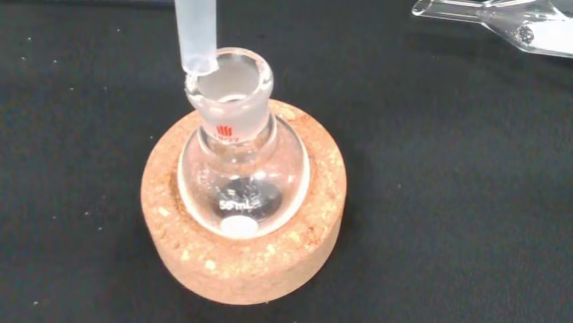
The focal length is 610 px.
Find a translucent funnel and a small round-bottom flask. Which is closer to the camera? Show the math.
Translucent funnel: at (542, 19), depth: about 32.4 cm
Small round-bottom flask: at (243, 165), depth: about 21.1 cm
Depths: 21.1 < 32.4
Answer: small round-bottom flask
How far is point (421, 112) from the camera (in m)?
0.299
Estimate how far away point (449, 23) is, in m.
0.339
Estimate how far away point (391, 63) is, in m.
0.318
